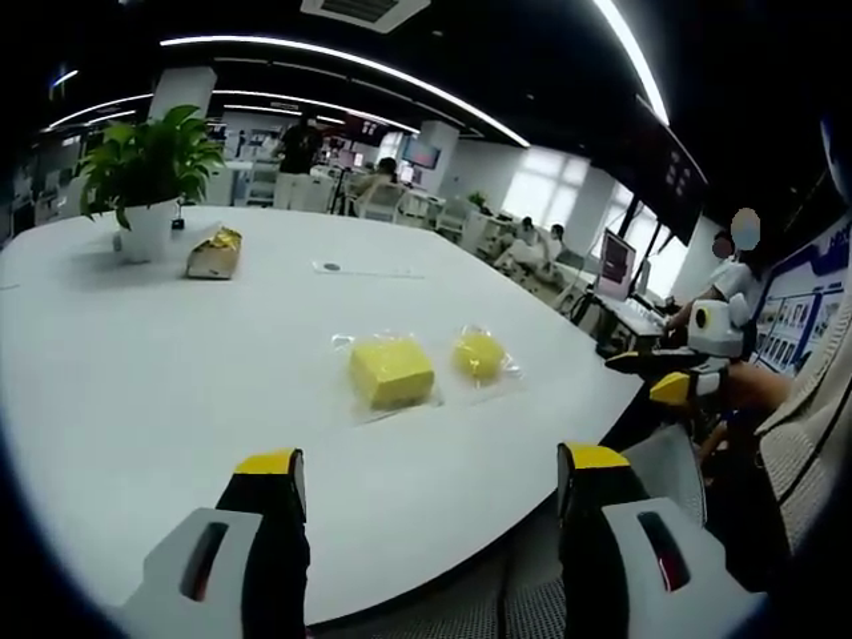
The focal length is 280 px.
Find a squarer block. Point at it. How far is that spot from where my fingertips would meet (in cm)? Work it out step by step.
Where the fingertips would meet: pixel (425, 428), depth ≈ 12.4 cm
Squarer block: pixel (390, 370), depth ≈ 32.0 cm
Ahead = object depth − fingertip depth = 32.0 − 12.4 = 19.6 cm
Right of the fingertips ≈ -4.4 cm
Down from the fingertips ≈ 0.8 cm
Straight-line distance = √(ahead² + right² + down²) = √(19.6² + (-4.4)² + 0.8²) = 20.1 cm
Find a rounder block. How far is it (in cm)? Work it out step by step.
Position in the image: (479, 354)
Edge pixels: (457, 345), (501, 367)
Apparent size = √((501 − 457)² + (367 − 345)²) = 49 px
Real size ≈ 7.9 cm
Distance = focal length × real size ÷ apparent size = 280 × 7.9 ÷ 49 = 45.1 cm
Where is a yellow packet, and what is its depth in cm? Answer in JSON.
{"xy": [216, 253], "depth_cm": 39.1}
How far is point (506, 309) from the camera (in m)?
0.75
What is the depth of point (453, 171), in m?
6.34
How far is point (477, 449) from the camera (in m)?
0.30
